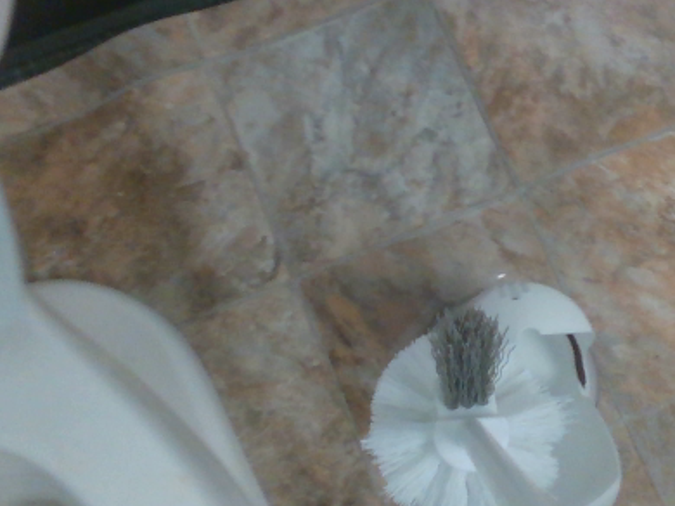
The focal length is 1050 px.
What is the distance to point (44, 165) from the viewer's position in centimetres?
88.1

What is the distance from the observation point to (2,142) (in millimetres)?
889

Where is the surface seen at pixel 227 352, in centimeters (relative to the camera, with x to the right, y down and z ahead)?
(-8.7, 7.9, 83.6)

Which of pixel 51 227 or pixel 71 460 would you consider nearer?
pixel 71 460

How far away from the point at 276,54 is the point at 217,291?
21.0cm

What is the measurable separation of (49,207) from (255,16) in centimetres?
23.5

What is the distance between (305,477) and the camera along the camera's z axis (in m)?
0.810

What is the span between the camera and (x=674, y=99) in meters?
0.865

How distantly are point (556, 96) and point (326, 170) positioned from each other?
0.667 ft

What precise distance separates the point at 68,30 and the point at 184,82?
4.31 inches

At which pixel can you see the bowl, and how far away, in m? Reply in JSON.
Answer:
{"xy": [127, 408], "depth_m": 0.464}

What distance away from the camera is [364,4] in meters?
0.901

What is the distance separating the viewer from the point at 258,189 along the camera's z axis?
0.867 meters

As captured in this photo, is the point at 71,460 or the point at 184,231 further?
the point at 184,231

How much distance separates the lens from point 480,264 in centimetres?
84.2

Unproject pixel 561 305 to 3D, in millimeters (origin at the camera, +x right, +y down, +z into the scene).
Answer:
(142, 33, 658)

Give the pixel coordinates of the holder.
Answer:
(582, 418)

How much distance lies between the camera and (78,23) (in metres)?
0.906
